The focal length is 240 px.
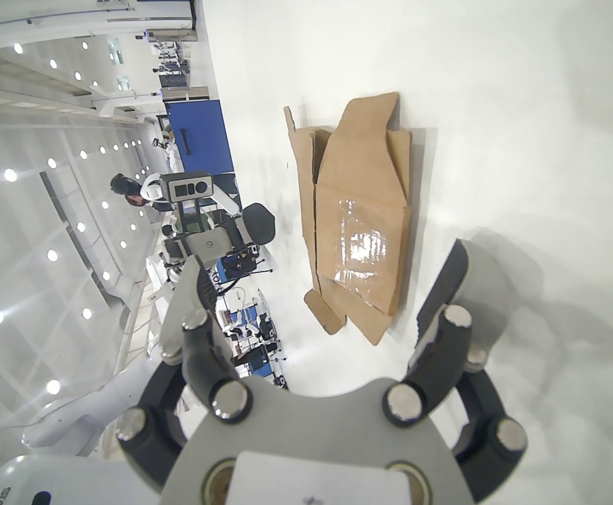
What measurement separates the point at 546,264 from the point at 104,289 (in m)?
6.661

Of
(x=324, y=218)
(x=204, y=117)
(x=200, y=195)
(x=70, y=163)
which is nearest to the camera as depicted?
(x=324, y=218)

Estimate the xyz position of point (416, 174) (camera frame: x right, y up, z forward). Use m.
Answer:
(0.058, 0.041, 0.118)

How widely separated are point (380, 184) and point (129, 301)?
712.3 centimetres

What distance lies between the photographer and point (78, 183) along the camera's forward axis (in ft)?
15.213

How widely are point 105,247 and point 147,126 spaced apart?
3.017 m

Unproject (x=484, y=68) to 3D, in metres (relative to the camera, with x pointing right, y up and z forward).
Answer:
(0.066, 0.068, 0.077)

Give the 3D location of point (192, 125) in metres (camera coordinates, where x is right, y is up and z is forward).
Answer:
(-0.616, 0.703, 1.239)

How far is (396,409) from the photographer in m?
0.054

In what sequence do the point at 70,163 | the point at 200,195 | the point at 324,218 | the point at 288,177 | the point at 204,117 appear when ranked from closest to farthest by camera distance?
the point at 324,218 → the point at 288,177 → the point at 200,195 → the point at 204,117 → the point at 70,163

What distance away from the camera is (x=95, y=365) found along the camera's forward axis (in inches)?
172.82

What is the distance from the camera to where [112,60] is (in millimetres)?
4430

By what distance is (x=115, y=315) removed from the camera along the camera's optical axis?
5075mm

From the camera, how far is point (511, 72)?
70 millimetres

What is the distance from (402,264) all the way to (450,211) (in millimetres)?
40

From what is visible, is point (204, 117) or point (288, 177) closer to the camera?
point (288, 177)

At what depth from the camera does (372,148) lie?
0.125 meters

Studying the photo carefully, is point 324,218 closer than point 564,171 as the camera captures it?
No

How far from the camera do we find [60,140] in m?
4.264

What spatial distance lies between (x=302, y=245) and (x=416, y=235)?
0.183 meters

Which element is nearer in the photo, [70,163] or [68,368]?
[68,368]

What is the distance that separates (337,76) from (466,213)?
0.128 m

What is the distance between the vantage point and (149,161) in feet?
18.455
